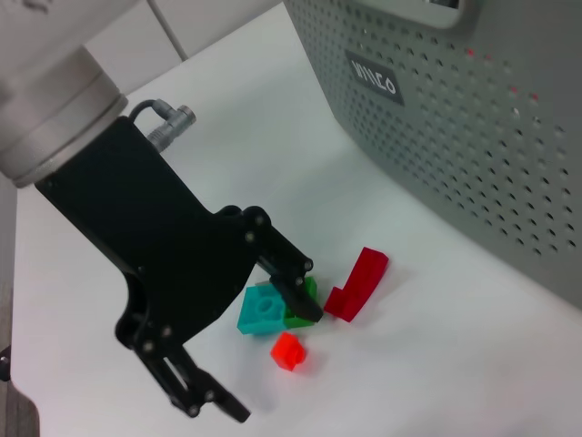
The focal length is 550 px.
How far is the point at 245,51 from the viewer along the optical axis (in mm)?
650

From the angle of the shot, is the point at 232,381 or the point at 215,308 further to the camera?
the point at 232,381

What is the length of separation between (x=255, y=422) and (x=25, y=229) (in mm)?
379

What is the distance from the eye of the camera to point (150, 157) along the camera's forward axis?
0.23 meters

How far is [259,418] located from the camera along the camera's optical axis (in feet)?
1.01

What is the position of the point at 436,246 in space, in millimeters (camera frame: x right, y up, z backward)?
(86, -15, -339)

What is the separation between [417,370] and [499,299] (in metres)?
0.06

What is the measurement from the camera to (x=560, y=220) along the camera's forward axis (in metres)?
0.23

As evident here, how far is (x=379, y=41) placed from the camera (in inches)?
10.53

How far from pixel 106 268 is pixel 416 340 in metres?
0.28

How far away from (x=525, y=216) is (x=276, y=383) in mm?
164

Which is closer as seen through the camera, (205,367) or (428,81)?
(428,81)

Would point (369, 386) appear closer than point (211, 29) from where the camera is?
Yes

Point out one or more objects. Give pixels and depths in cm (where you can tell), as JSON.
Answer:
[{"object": "green block", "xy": [312, 285]}, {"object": "teal block", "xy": [263, 309], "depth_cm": 34.4}, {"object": "storage bin", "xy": [473, 137], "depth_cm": 24.6}, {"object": "small red block", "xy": [288, 350], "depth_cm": 31.3}]

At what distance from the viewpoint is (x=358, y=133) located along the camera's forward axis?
40.0 centimetres

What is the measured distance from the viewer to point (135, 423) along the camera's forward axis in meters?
0.34

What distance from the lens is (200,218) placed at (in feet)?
0.80

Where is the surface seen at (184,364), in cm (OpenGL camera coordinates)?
(-5.1, -6.5, -25.0)
